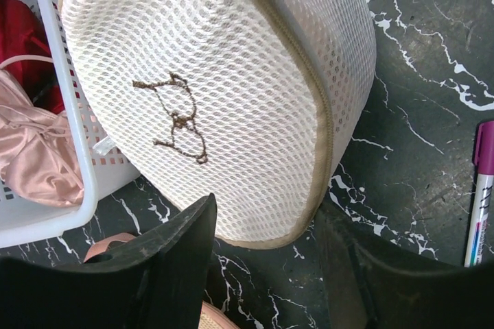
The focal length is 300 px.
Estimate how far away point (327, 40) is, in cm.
11.9
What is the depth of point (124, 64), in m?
0.141
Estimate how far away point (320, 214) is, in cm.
13.0
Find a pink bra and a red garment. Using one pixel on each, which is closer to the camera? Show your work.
Pink bra: pixel (27, 143), depth ~ 33.2 cm
Red garment: pixel (11, 29), depth ~ 37.0 cm
Depths: 33.2 < 37.0
Closer: pink bra
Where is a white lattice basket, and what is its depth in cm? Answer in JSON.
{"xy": [17, 229], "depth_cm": 30.4}
